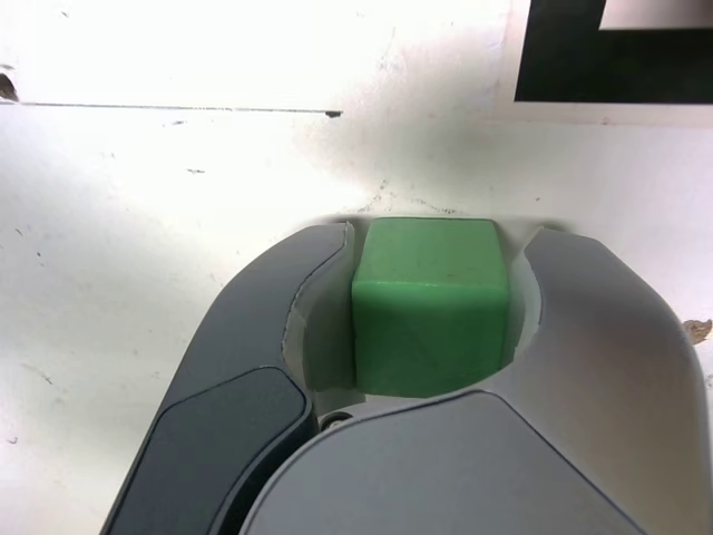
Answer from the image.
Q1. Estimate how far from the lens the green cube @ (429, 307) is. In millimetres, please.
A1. 111

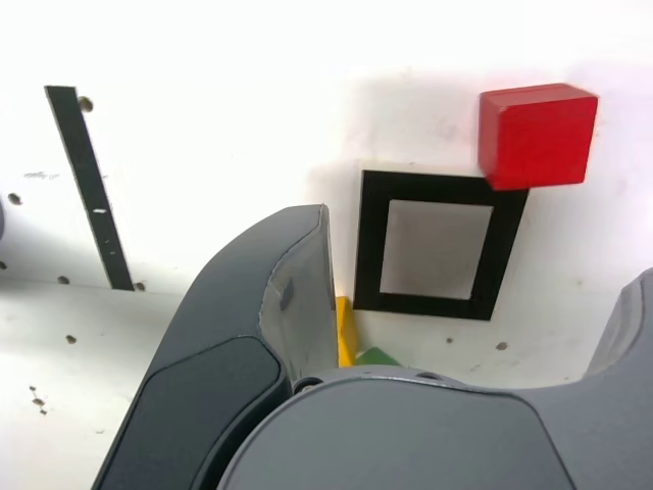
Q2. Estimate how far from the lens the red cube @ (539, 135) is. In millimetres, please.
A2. 177

